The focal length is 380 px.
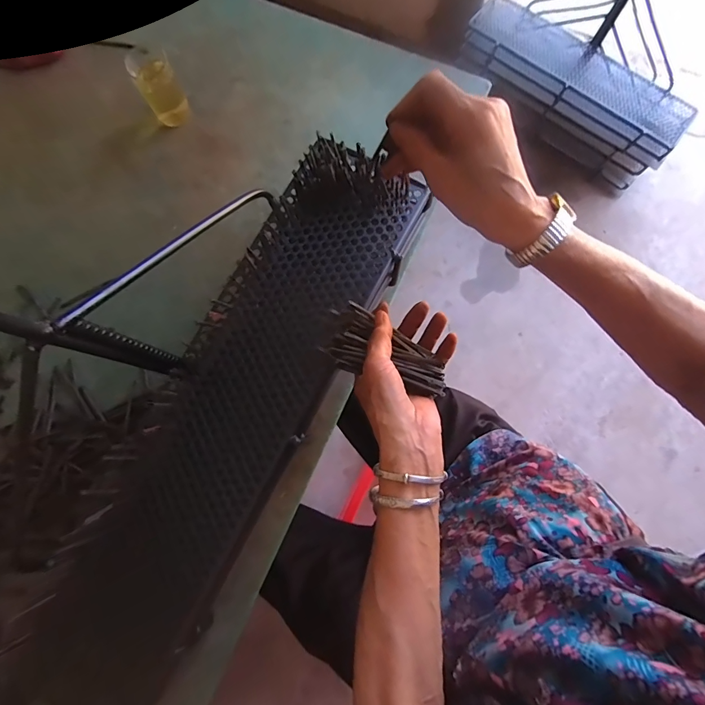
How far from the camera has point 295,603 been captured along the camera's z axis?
448mm

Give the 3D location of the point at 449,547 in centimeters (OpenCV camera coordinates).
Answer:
(10.2, 20.7, 39.8)

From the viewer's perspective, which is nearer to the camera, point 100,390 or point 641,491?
point 100,390

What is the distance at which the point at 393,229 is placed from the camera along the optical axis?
40.6 centimetres

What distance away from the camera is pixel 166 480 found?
36.4cm

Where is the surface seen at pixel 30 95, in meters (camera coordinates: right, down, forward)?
(-0.455, -0.363, 0.532)

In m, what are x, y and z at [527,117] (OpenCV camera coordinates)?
(0.517, -0.694, 1.111)

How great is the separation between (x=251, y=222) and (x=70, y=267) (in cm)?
24.5

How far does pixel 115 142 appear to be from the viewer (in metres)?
0.519

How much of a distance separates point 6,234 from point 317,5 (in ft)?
4.519

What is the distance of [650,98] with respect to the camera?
1035 mm

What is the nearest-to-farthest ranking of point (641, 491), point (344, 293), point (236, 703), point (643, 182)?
point (344, 293) → point (236, 703) → point (641, 491) → point (643, 182)

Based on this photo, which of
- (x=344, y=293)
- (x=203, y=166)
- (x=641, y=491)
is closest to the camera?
(x=344, y=293)

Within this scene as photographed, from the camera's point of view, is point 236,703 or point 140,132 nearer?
point 140,132

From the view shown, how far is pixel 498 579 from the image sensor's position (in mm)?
340

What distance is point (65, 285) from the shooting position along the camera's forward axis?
0.491m

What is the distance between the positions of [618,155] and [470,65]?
1.603 ft

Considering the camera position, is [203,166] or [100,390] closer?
[100,390]

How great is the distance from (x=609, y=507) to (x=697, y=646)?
22.2 centimetres

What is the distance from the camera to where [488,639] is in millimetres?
286

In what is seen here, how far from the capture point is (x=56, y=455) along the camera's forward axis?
0.432m

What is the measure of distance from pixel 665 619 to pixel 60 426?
1.882 ft
